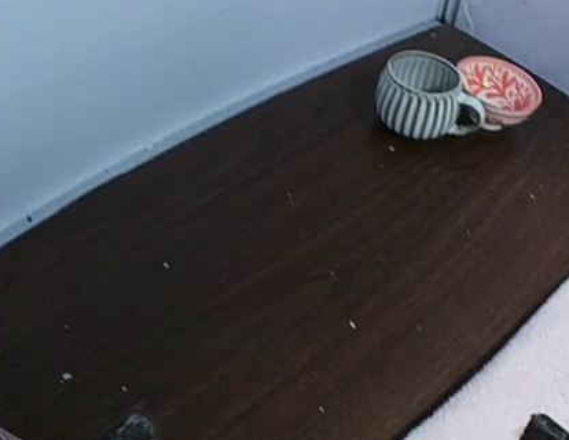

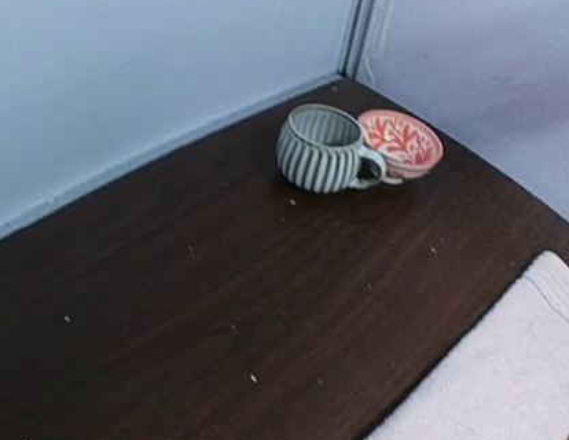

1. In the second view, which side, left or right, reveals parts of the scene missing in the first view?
Right
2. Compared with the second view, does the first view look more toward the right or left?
Left
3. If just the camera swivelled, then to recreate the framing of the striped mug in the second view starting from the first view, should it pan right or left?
Right
